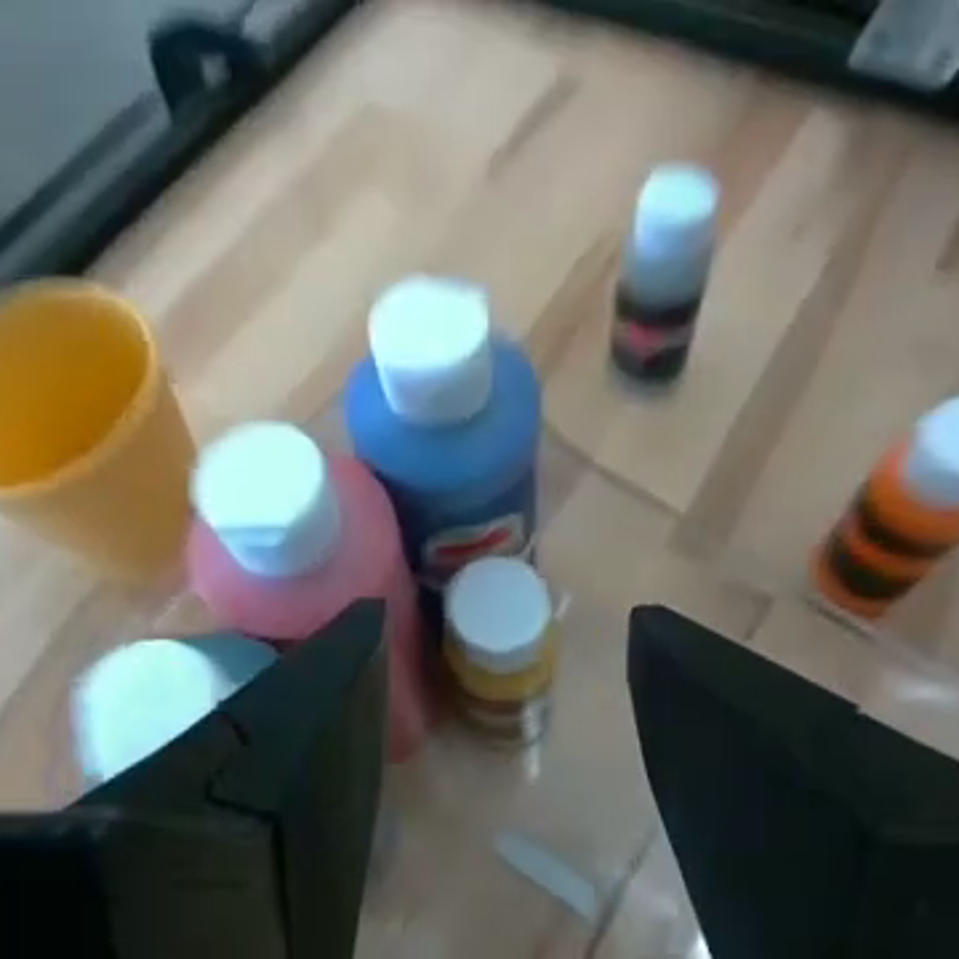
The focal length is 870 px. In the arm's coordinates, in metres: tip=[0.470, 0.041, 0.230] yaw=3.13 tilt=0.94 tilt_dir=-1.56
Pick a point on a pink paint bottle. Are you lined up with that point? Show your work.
Pink paint bottle: at (297, 555)
Going straight down, the gripper lands at: (487, 900)
Offset right in the picture ≈ -0.041 m
Offset up in the picture ≈ 0.046 m
Picture right, in the arm's axes = (cos(yaw), sin(yaw)) = (cos(3.13), sin(3.13)) = (-1.000, 0.012)
Picture up, in the arm's axes = (-sin(yaw), cos(yaw)) = (-0.012, -1.000)
Move = offset right × picture right + offset up × picture up = -0.041 × (-1.000, 0.012) + 0.046 × (-0.012, -1.000) = (0.040, -0.046) m
New position = tip + move = (0.470, 0.041) + (0.040, -0.046) = (0.510, -0.005) m
Length of the move = √(0.040² + (-0.046)²) = 0.061 m
Lined up (within 0.02 m)? 0.061 ≥ 0.02, so no
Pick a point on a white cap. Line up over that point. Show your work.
White cap: at (432, 355)
Going straight down, the gripper lands at: (487, 900)
Offset right in the picture ≈ -0.011 m
Offset up in the picture ≈ 0.082 m
Picture right, in the arm's axes = (cos(yaw), sin(yaw)) = (cos(3.13), sin(3.13)) = (-1.000, 0.012)
Picture up, in the arm's axes = (-sin(yaw), cos(yaw)) = (-0.012, -1.000)
Move = offset right × picture right + offset up × picture up = -0.011 × (-1.000, 0.012) + 0.082 × (-0.012, -1.000) = (0.010, -0.082) m
New position = tip + move = (0.470, 0.041) + (0.010, -0.082) = (0.480, -0.041) m
Length of the move = √(0.010² + (-0.082)²) = 0.083 m
Lined up to begin with (within 0.02 m)? 0.083 ≥ 0.02, so no
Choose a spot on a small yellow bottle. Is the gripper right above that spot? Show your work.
Small yellow bottle: at (504, 643)
Going straight down, the gripper lands at: (487, 900)
Offset right in the picture ≈ 0.004 m
Offset up in the picture ≈ 0.045 m
Picture right, in the arm's axes = (cos(yaw), sin(yaw)) = (cos(3.13), sin(3.13)) = (-1.000, 0.012)
Picture up, in the arm's axes = (-sin(yaw), cos(yaw)) = (-0.012, -1.000)
Move = offset right × picture right + offset up × picture up = 0.004 × (-1.000, 0.012) + 0.045 × (-0.012, -1.000) = (-0.005, -0.045) m
New position = tip + move = (0.470, 0.041) + (-0.005, -0.045) = (0.465, -0.004) m
Length of the move = √((-0.005)² + (-0.045)²) = 0.045 m
Lined up (within 0.02 m)? 0.045 ≥ 0.02, so no
